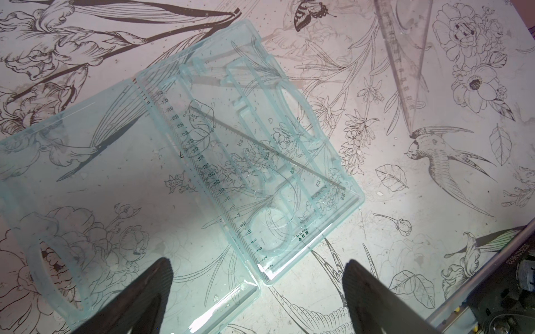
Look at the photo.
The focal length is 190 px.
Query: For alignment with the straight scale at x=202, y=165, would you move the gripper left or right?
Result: left
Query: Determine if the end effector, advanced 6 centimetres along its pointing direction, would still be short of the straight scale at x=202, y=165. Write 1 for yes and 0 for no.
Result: 1
